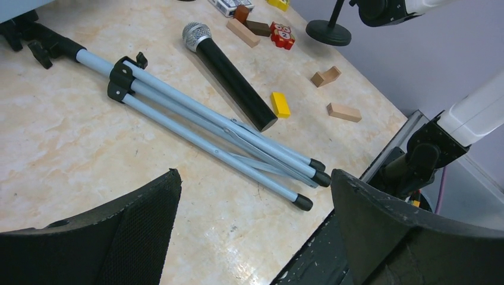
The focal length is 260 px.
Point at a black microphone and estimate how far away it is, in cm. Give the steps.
Position in the image: (197, 35)
Edge pixels: (187, 25), (272, 124)
Size in pixels = √((272 − 187)² + (124 − 25)²) = 130 px
Physical size ≈ 22.5 cm
Distance = focal length × physical size ÷ size in pixels = 260 × 22.5 ÷ 130 = 45.0 cm
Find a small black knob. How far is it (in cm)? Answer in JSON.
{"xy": [41, 53], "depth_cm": 32.6}
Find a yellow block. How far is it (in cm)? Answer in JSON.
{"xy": [280, 107], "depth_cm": 46.5}
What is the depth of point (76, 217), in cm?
8.2
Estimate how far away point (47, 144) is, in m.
0.292
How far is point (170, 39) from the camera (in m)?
0.466
